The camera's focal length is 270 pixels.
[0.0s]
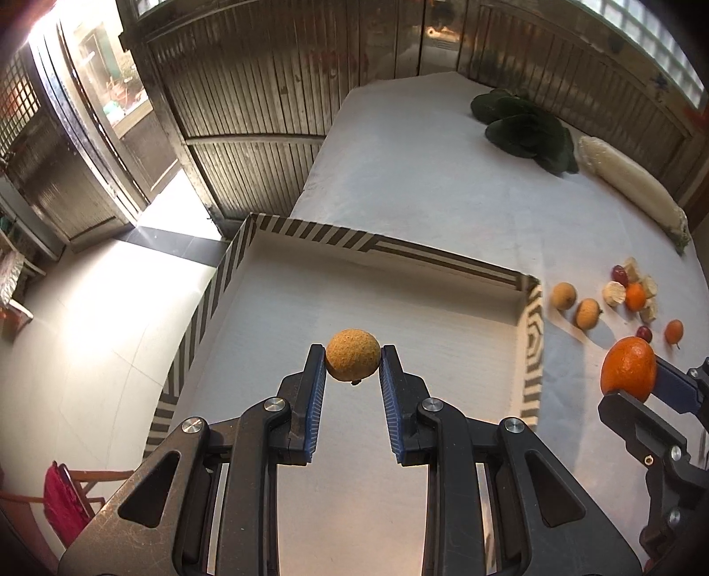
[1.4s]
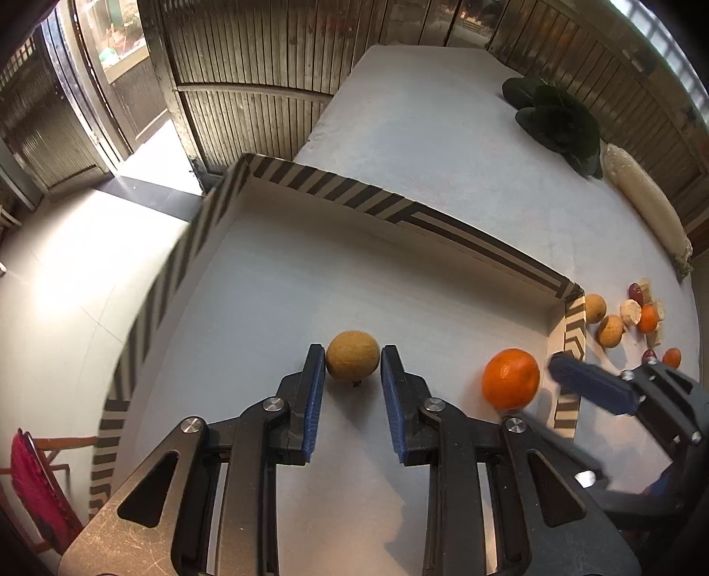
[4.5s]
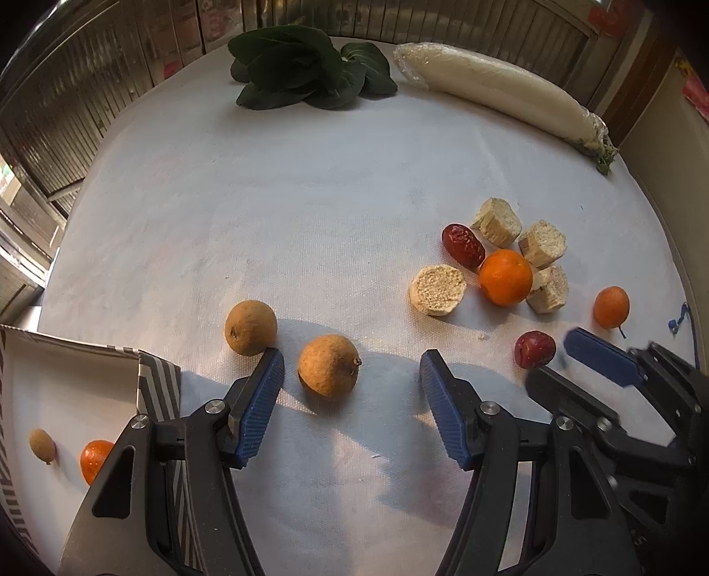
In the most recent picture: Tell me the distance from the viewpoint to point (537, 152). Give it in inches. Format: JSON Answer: {"estimate_in": 8.6}
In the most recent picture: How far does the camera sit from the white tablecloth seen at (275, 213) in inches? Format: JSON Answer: {"estimate_in": 6.2}
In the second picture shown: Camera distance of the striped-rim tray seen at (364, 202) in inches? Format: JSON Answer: {"estimate_in": 5.5}
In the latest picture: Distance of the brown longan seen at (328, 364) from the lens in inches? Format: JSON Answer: {"estimate_in": 4.0}
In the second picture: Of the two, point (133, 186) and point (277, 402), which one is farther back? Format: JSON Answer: {"estimate": "point (133, 186)"}
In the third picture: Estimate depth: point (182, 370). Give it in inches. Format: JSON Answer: {"estimate_in": 4.6}
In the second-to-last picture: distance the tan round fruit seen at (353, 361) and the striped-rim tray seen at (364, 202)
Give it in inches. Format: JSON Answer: {"estimate_in": 3.2}
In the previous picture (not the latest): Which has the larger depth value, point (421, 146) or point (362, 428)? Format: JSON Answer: {"estimate": "point (421, 146)"}
